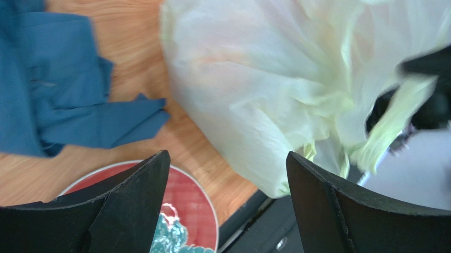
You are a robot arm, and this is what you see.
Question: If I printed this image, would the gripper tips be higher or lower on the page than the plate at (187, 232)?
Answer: higher

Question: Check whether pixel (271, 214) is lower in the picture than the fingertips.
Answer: yes

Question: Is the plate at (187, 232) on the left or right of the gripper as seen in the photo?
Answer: left

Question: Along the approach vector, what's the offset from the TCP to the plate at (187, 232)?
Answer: approx. 12 mm

